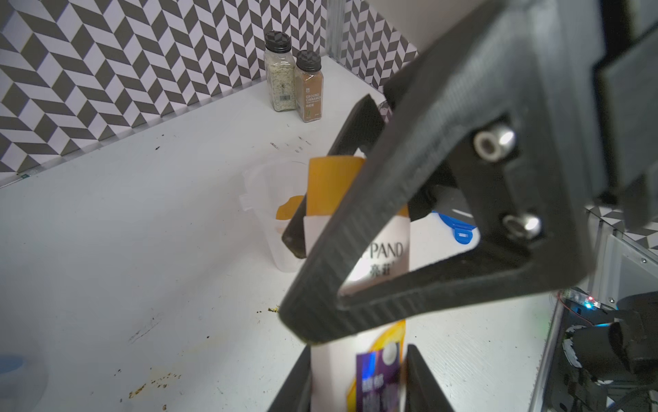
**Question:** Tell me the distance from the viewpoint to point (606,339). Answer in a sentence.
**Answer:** Point (606,339) sits 29.1 cm from the camera.

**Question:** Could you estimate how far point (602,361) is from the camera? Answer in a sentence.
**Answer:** From the viewpoint of this photo, point (602,361) is 28.6 cm away.

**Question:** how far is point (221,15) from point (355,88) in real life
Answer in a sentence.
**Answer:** The actual distance between point (355,88) and point (221,15) is close to 29.5 cm.

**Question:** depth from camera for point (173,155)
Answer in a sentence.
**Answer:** Along the camera's viewing axis, point (173,155) is 38.1 cm out.

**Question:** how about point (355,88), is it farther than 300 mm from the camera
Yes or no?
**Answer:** Yes.

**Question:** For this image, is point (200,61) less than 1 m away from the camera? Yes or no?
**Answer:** Yes.

